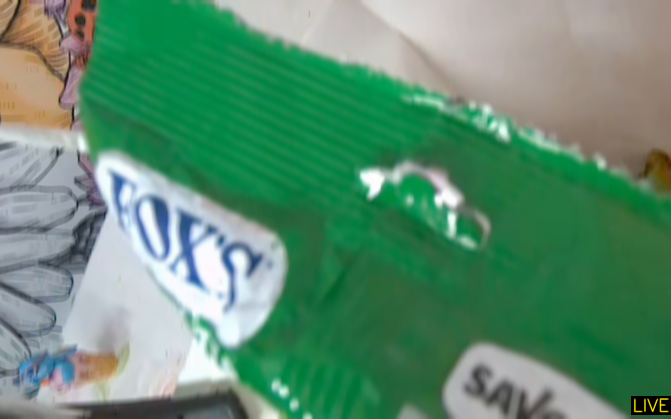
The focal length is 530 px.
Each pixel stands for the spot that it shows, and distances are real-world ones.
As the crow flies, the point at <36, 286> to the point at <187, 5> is 69.0 cm.
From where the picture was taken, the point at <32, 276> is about 69.5 cm away.
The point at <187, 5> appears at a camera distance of 8.6 cm.
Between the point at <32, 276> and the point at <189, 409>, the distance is 58.5 cm.
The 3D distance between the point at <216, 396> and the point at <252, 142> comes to 12.2 cm.
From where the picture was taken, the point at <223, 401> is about 17.9 cm away.
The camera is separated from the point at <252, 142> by 7.9 cm.
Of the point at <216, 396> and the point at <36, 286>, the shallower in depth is the point at <216, 396>.
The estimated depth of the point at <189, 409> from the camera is 17.8 cm.
